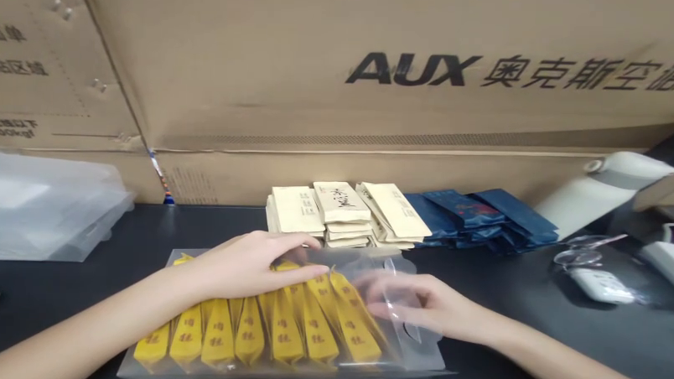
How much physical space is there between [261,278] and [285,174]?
0.24 meters

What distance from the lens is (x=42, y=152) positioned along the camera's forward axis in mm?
295

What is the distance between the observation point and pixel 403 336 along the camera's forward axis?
0.693ft

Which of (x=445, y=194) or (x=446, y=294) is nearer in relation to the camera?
(x=446, y=294)

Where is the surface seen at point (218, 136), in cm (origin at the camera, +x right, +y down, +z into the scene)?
(-15.1, -8.9, 33.0)

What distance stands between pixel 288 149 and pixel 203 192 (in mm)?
165

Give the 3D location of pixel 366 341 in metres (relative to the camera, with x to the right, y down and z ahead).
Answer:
(0.025, 0.164, 0.202)

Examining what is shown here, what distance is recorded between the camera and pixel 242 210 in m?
0.45

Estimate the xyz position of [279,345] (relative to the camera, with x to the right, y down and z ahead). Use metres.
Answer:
(-0.043, 0.162, 0.182)

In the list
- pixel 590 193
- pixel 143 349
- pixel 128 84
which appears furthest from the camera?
pixel 590 193

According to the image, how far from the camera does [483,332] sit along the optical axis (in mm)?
230

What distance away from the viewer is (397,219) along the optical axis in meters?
0.36

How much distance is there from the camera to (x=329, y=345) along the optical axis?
19.1 cm

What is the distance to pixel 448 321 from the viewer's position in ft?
0.76

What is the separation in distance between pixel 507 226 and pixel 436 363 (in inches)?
10.71

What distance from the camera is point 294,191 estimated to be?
1.258 ft

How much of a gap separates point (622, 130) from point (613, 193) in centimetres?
13.2

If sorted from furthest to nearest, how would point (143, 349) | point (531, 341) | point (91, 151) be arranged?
point (91, 151)
point (531, 341)
point (143, 349)

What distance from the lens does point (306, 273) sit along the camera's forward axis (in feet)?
0.76

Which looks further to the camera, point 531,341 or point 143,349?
point 531,341

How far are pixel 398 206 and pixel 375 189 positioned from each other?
0.146ft

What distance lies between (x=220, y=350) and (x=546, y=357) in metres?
0.26

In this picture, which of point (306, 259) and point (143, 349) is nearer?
point (143, 349)
